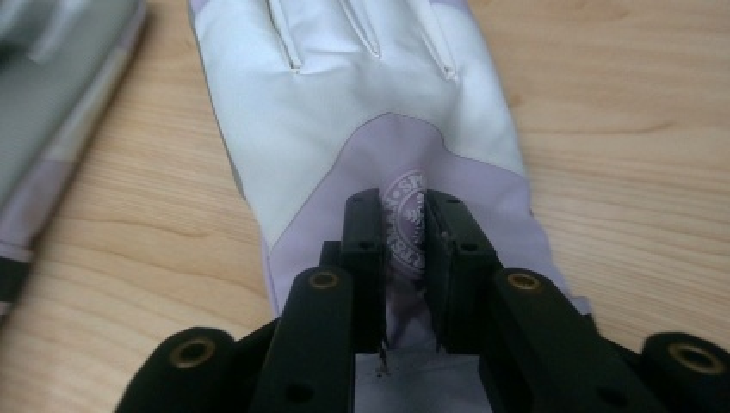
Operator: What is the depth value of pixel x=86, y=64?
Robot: 17.1cm
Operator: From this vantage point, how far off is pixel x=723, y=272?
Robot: 14.0cm
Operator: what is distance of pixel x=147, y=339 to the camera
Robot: 14.5cm
